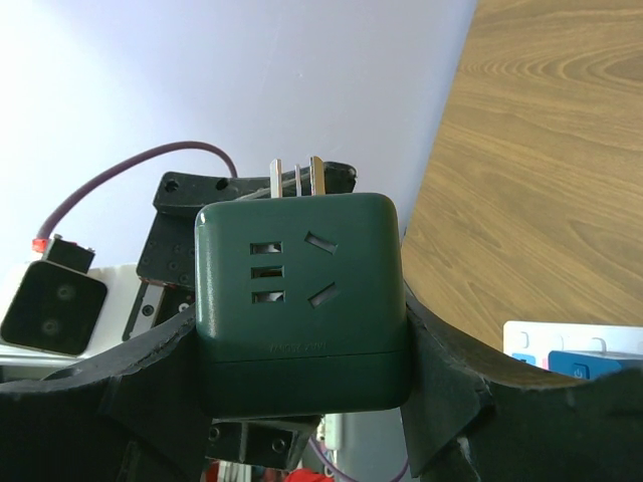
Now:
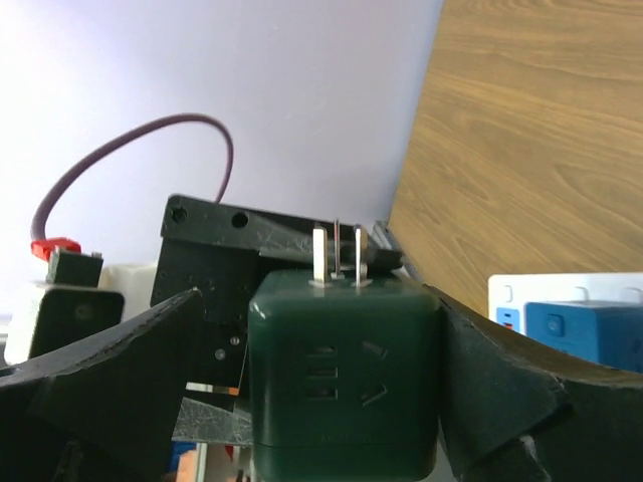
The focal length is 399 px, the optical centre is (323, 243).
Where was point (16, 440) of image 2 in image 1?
on the gripper
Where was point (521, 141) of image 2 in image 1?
[536, 196]
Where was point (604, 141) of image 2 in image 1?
[617, 203]
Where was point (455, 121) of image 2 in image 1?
[469, 171]
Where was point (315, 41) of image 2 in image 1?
[338, 89]
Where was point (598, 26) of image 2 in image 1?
[609, 101]
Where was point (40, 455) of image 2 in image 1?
on the gripper
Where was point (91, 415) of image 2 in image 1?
on the gripper
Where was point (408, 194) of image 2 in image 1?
[418, 236]
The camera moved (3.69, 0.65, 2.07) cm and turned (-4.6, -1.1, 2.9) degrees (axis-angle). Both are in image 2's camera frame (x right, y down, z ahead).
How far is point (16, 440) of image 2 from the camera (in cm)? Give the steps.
In image 1: it moves with the camera, so can't triangulate
Estimated depth ≈ 6.1 cm
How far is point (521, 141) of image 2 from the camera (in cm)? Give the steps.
In image 1: (536, 196)
Lens distortion: small
With the camera's turn undone = (536, 196) rotated by (4.6, 1.1, -2.9) degrees = (545, 151)
Parallax in x = 545 - 521 = 24 px
Pixels from centre = 545 - 323 = 222 px
Depth = (focal length · move right - pixels from centre · move ahead) / parallax = (399 · 3.69 - 222 · 2.07) / 24 = (1472.31 - 459.54) / 24 = 1012.77 / 24 = 42.2 cm
